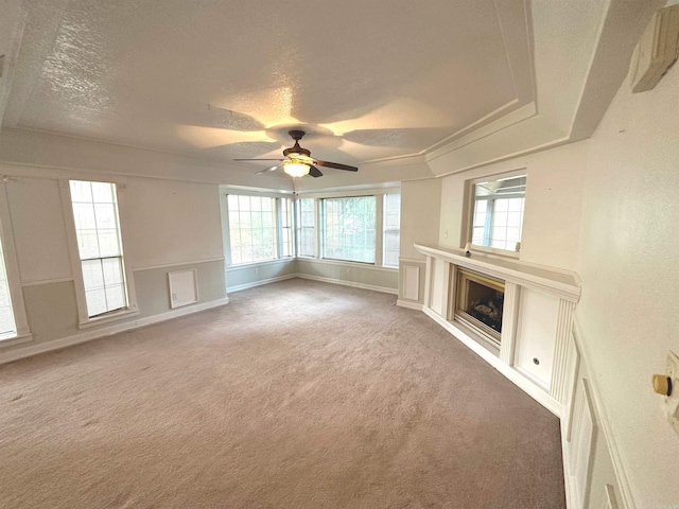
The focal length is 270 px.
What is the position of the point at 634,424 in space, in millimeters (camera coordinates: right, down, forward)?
(821, 473, 740)

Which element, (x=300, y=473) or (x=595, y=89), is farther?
(x=300, y=473)

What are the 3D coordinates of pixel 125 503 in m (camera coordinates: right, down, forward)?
(-1.17, 1.36, 1.45)

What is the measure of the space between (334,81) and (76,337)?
13.7 feet

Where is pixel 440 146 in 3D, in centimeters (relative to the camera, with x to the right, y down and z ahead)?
(128, -136, 336)

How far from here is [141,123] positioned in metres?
2.56

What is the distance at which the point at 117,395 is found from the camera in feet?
7.66

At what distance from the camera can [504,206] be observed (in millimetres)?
2975

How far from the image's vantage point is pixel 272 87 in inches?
72.8

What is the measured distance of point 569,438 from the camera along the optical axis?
66.8 inches

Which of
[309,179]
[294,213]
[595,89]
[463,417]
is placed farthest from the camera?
[294,213]

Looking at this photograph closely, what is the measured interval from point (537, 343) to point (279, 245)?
536cm

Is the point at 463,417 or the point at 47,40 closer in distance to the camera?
the point at 47,40

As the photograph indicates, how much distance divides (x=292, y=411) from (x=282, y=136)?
106 inches

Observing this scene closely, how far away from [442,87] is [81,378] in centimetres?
406

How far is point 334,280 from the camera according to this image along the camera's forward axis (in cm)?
632

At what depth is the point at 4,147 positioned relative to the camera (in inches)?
105

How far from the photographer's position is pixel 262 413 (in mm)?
2125

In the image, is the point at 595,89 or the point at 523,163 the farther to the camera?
the point at 523,163

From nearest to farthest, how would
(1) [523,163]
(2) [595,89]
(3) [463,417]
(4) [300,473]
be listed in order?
(2) [595,89]
(4) [300,473]
(3) [463,417]
(1) [523,163]

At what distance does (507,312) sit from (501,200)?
126 cm

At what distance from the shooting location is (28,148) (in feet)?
9.11

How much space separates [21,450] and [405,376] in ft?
9.47
